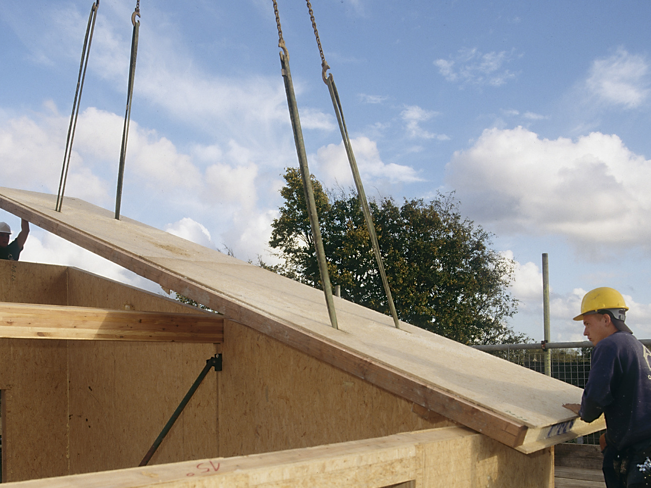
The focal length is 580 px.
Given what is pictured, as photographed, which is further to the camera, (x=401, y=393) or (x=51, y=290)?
(x=51, y=290)

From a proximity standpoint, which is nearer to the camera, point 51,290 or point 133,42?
point 133,42

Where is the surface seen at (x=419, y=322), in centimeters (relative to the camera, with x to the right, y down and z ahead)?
(334, 280, 2056)

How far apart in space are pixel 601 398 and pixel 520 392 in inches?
19.1

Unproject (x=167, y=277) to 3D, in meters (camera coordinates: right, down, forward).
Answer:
(-1.10, 0.24, 4.01)

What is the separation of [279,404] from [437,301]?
1750cm

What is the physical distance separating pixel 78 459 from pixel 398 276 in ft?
48.9

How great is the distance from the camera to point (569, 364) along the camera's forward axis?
19.7 ft

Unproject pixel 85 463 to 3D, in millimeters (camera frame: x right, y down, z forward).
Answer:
(-2503, 2289, 5992)

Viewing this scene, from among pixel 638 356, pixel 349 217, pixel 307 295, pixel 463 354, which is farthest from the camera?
pixel 349 217

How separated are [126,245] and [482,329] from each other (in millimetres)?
18530

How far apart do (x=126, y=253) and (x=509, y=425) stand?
3085 mm

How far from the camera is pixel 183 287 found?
3893 mm

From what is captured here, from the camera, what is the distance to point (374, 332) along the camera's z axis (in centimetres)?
385

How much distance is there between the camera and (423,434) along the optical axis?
91.9 inches

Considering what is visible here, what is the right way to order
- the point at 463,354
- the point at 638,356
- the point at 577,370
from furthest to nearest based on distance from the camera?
1. the point at 577,370
2. the point at 463,354
3. the point at 638,356

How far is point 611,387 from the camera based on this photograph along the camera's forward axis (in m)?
2.71

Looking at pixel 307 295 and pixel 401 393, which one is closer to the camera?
pixel 401 393

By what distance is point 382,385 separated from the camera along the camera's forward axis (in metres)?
2.85

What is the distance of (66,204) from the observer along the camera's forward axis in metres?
6.51

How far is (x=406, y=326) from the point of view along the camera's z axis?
14.9 ft

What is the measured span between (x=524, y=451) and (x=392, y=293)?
18.1 m

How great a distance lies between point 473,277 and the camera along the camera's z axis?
2116 centimetres
